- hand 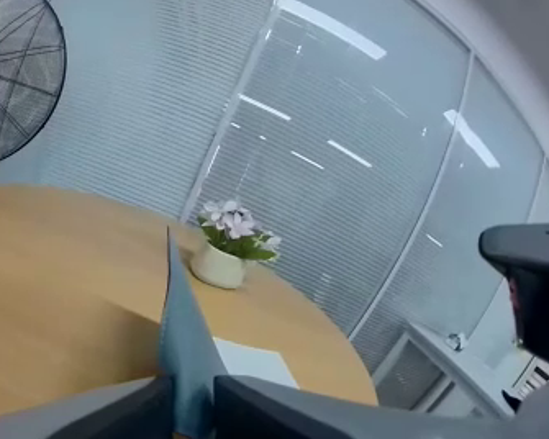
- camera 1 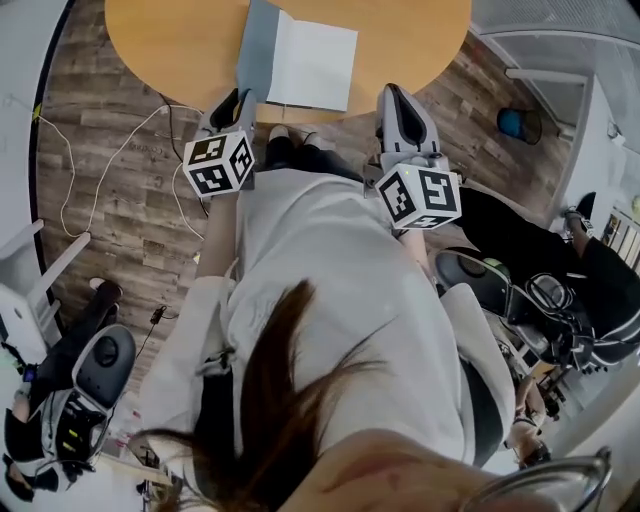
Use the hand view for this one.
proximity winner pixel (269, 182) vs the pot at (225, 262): pot at (225, 262)
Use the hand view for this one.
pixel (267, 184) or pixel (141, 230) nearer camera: pixel (141, 230)
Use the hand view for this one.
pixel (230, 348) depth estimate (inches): 12
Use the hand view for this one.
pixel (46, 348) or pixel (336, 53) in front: pixel (46, 348)
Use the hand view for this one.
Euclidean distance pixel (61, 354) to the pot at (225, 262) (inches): 15
